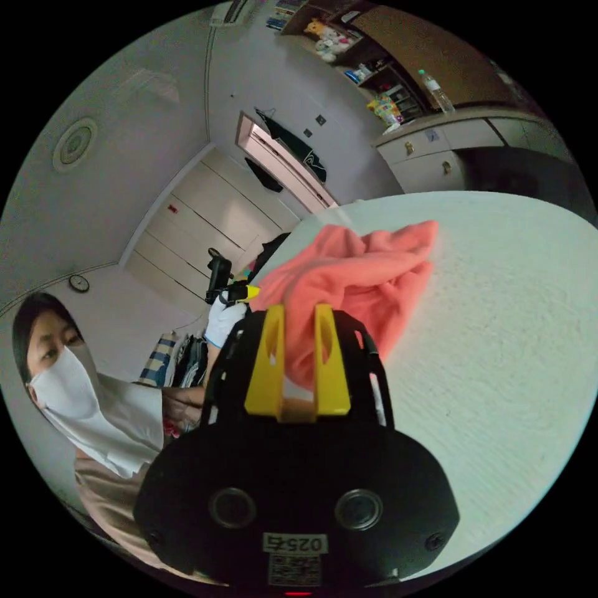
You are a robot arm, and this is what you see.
Compared with the point at column 358, row 191, is the point at column 182, row 223 farther from the camera?
Answer: yes
I want to know how far the point at column 365, row 186 is from the camera. (Unit: metres)
Answer: 1.74
From where this photo was taken, how far away is the point at column 217, row 179? (Unit: metres)
Answer: 2.77
What's the straight distance from the point at column 170, row 202 over to the point at column 182, row 223? (Unit: metres)
Answer: 0.54
The point at column 176, row 303 vs the point at column 170, row 202: is the first one farther from the camera?
Answer: yes
